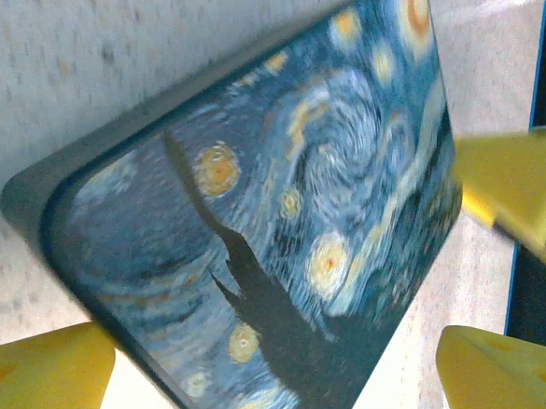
Input: In the actual world, the surface at (x=464, y=13) is how far from the surface at (x=27, y=170)? Answer in centimetres. Reply in plain English.
Output: Measured in 3D, the distance from the surface at (x=464, y=13) to the surface at (x=27, y=170) is 41.8 cm.
Input: In the actual world, the surface at (x=522, y=23) is how far from the surface at (x=313, y=396)? Answer in centimetres. Reply in plain English.
Output: Measured in 3D, the distance from the surface at (x=522, y=23) to the surface at (x=313, y=396) is 61.2 cm.
Input: In the actual world, the surface at (x=521, y=27) is how far from the surface at (x=272, y=197)? Answer in centimetres. Reply in plain English.
Output: Measured in 3D, the distance from the surface at (x=521, y=27) to the surface at (x=272, y=197) is 60.0 cm.
Input: So how far away from us is the surface at (x=464, y=13) in this picture? Answer in centimetres. Reply in plain English.
Output: As far as I can tell, the surface at (x=464, y=13) is 37.3 cm from the camera.
Input: From the camera's point of view, which is nearer: the surface at (x=521, y=27) or the surface at (x=242, y=203)? Reply in plain English.
Output: Of the surface at (x=521, y=27) and the surface at (x=242, y=203), the lower depth value goes to the surface at (x=242, y=203).
Input: I want to know how far the surface at (x=27, y=170) is from the camera. Answer in centimetres. Reply in plain English.
Output: The camera is separated from the surface at (x=27, y=170) by 12.2 cm.
